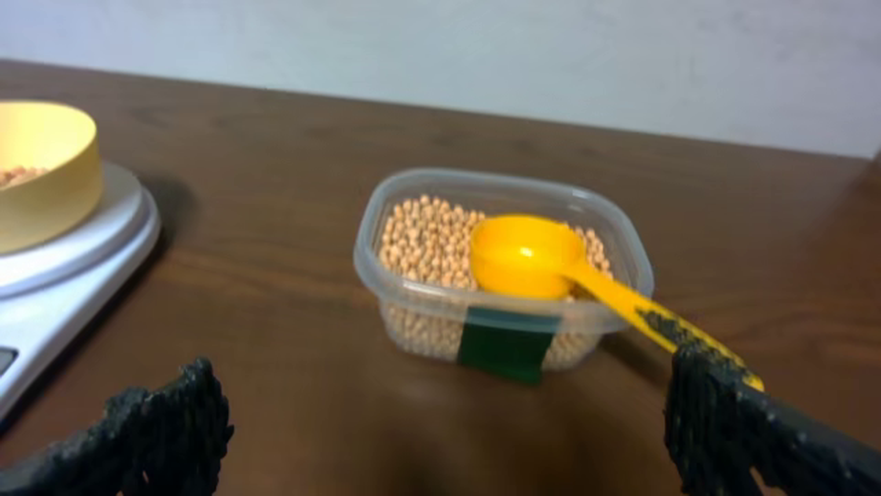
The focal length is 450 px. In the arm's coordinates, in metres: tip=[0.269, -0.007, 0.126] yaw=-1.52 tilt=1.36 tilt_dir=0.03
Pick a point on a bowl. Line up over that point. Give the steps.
Bowl: pixel (47, 130)
Spot straight below the gripper: below the image
Gap right in the image ≈ -0.258 m
Gap up in the image ≈ 0.225 m
Image right, in the arm's axes = (cos(yaw), sin(yaw)) = (cos(-1.52), sin(-1.52)) = (0.051, -0.999)
Image up, in the arm's axes = (-sin(yaw), cos(yaw)) = (0.999, 0.051)
Move = gap right × image right + gap up × image up = -0.258 × (0.051, -0.999) + 0.225 × (0.999, 0.051) = (0.212, 0.269) m
New position = tip + move = (0.269, -0.007) + (0.212, 0.269) = (0.481, 0.262) m
Distance to move = √(0.212² + 0.269²) = 0.342 m
Lined up already (within 0.02 m)? 0.342 ≥ 0.02, so no
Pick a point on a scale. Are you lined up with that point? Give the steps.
Scale: pixel (62, 276)
Spot straight below the gripper: below the image
Gap right in the image ≈ -0.207 m
Gap up in the image ≈ 0.136 m
Image right, in the arm's axes = (cos(yaw), sin(yaw)) = (cos(-1.52), sin(-1.52)) = (0.051, -0.999)
Image up, in the arm's axes = (-sin(yaw), cos(yaw)) = (0.999, 0.051)
Move = gap right × image right + gap up × image up = -0.207 × (0.051, -0.999) + 0.136 × (0.999, 0.051) = (0.125, 0.214) m
New position = tip + move = (0.269, -0.007) + (0.125, 0.214) = (0.394, 0.207) m
Distance to move = √(0.125² + 0.214²) = 0.248 m
Lined up (within 0.02 m)? 0.248 ≥ 0.02, so no
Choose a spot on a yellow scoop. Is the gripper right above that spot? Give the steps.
Yellow scoop: pixel (530, 263)
Spot straight below the gripper: below the image
Gap right in the image ≈ 0.055 m
Gap up in the image ≈ 0.134 m
Image right, in the arm's axes = (cos(yaw), sin(yaw)) = (cos(-1.52), sin(-1.52)) = (0.051, -0.999)
Image up, in the arm's axes = (-sin(yaw), cos(yaw)) = (0.999, 0.051)
Move = gap right × image right + gap up × image up = 0.055 × (0.051, -0.999) + 0.134 × (0.999, 0.051) = (0.137, -0.048) m
New position = tip + move = (0.269, -0.007) + (0.137, -0.048) = (0.406, -0.055) m
Distance to move = √(0.137² + (-0.048)²) = 0.145 m
Lined up (within 0.02 m)? 0.145 ≥ 0.02, so no
